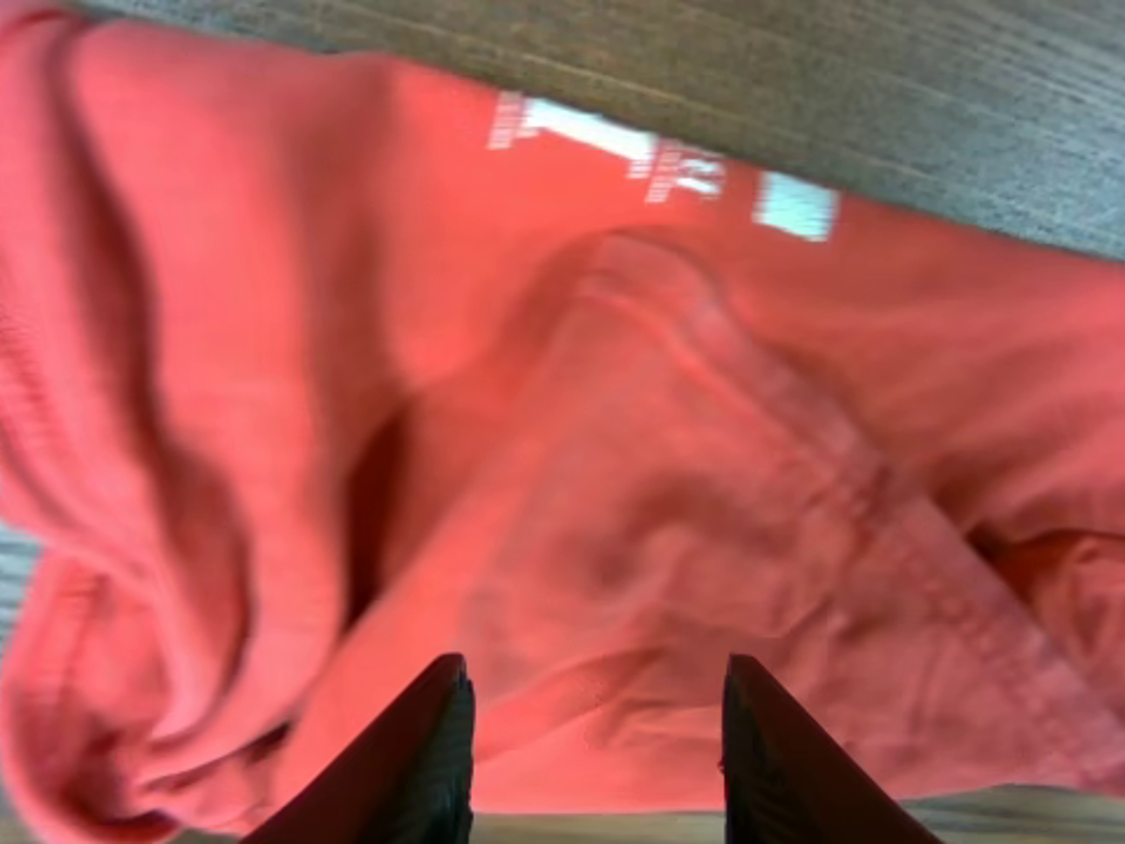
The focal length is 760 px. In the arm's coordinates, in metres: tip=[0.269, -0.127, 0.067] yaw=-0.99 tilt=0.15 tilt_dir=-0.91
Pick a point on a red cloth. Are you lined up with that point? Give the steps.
Red cloth: pixel (406, 399)
Going straight down, the gripper lands at: (553, 464)
Error right in the picture ≈ -0.028 m
Error up in the picture ≈ 0.012 m
Picture right, in the arm's axes = (cos(yaw), sin(yaw)) = (cos(-0.99), sin(-0.99)) = (0.549, -0.836)
Picture up, in the arm's axes = (-sin(yaw), cos(yaw)) = (0.836, 0.549)
Move = error right × picture right + error up × picture up = -0.028 × (0.549, -0.836) + 0.012 × (0.836, 0.549) = (-0.005, 0.030) m
Goal = tip + move = (0.269, -0.127) + (-0.005, 0.030) = (0.264, -0.097) m
Distance to move = √((-0.005)² + 0.030²) = 0.030 m
Lined up (within 0.02 m)? 0.030 ≥ 0.02, so no
